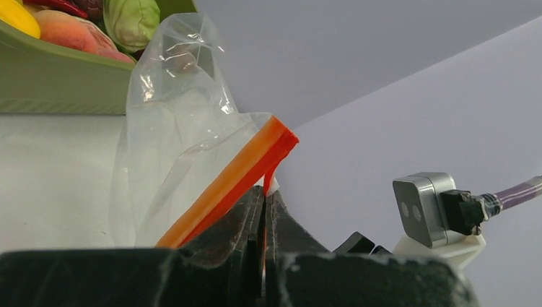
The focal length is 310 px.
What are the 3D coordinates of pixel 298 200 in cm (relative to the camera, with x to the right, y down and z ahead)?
(8.7, 15.0, 99.6)

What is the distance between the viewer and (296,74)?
870 millimetres

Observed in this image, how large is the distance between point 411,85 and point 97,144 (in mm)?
872

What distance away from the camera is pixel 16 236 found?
0.316m

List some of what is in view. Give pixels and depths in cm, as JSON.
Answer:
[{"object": "tub", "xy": [38, 76], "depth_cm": 27.5}]

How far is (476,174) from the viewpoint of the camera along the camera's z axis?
81.5cm

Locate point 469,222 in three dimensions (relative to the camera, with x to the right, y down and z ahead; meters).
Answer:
(0.106, 0.037, 0.163)

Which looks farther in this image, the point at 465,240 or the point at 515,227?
the point at 515,227

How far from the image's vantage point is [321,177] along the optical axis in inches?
38.88

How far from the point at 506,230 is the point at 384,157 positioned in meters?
0.349

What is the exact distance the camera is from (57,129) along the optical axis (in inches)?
15.90

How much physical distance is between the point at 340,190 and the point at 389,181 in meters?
0.144

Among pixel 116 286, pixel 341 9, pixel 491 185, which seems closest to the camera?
pixel 116 286

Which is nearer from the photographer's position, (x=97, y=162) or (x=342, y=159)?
(x=97, y=162)

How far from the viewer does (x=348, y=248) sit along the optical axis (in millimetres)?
204

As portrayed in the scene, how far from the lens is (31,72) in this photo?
0.867 ft

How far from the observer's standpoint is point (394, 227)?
0.841 metres

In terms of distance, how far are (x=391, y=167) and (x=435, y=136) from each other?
147 millimetres
